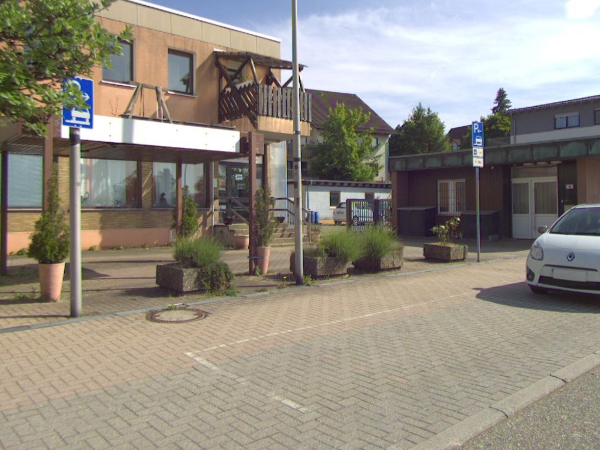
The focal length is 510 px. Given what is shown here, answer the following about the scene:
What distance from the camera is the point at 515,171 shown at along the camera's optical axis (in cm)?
2024

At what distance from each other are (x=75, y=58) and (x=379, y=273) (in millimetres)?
7032

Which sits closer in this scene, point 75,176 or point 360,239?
point 360,239

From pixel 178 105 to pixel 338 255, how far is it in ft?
31.3

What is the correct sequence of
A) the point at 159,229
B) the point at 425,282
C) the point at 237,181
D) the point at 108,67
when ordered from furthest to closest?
the point at 237,181 → the point at 159,229 → the point at 425,282 → the point at 108,67

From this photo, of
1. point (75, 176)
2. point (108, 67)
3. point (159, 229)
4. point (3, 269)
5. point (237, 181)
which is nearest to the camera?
point (108, 67)

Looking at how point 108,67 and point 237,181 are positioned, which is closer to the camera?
point 108,67

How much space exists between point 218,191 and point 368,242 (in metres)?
12.6

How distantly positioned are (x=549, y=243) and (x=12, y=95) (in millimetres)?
7516

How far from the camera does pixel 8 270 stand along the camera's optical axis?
10503 mm

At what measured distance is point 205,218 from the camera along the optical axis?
1742 cm

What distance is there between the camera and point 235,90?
16546 mm

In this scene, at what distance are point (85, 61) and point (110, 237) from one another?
10.7 metres

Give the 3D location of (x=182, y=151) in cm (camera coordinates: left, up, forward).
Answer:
(229, 139, 974)

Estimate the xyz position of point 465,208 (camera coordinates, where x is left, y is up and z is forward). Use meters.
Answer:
(-7.16, 0.72, 22.00)

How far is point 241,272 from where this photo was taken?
10217 mm

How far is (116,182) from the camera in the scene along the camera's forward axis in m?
15.8

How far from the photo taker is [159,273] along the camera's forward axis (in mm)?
8222

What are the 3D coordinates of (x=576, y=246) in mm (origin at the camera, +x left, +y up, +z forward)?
(-4068, -298, 7545)

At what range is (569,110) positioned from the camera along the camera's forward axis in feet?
129

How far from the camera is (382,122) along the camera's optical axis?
5646cm

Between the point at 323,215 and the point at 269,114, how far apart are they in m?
17.9

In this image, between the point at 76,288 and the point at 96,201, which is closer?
the point at 76,288
